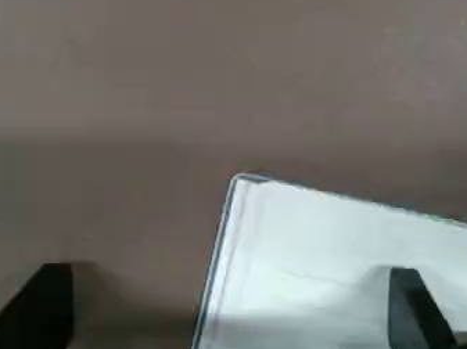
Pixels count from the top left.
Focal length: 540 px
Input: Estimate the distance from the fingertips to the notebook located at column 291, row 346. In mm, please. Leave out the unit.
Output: 26
